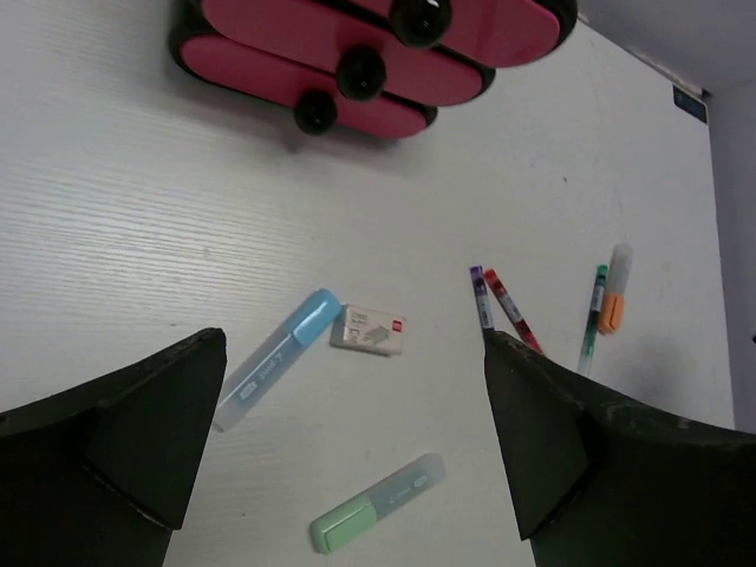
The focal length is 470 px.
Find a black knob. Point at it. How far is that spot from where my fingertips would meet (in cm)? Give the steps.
Where the fingertips would meet: pixel (352, 340), depth ≈ 14.9 cm
Black knob: pixel (421, 23), depth ≈ 22.0 cm
Ahead = object depth − fingertip depth = 22.0 − 14.9 = 7.1 cm
Right of the fingertips ≈ 3.0 cm
Down from the fingertips ≈ -14.3 cm
Straight-line distance = √(ahead² + right² + down²) = √(7.1² + 3.0² + (-14.3)²) = 16.2 cm
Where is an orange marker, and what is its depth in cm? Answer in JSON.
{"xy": [612, 310], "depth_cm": 52.7}
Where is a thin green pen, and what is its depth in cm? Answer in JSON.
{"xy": [599, 286], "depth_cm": 53.4}
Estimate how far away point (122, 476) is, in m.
0.09
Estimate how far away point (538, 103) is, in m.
0.51
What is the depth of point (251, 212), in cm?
32.8
